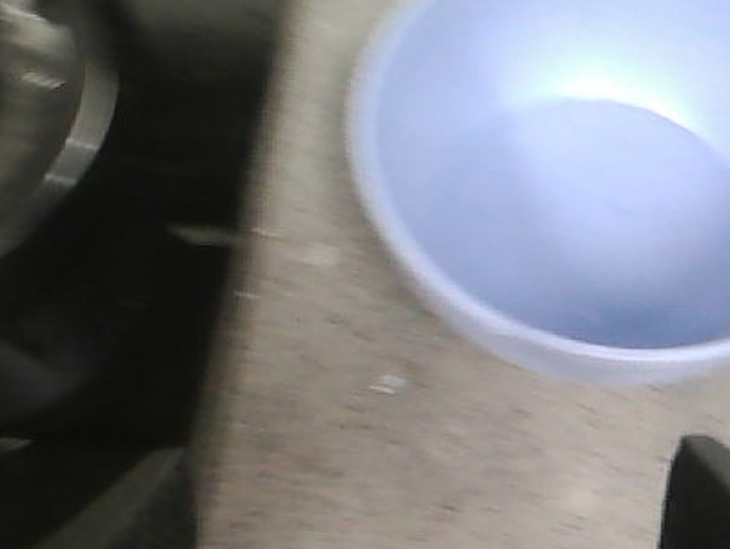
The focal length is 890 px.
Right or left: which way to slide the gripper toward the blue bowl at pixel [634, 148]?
right
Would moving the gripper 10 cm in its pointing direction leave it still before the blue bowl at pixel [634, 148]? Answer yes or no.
Yes
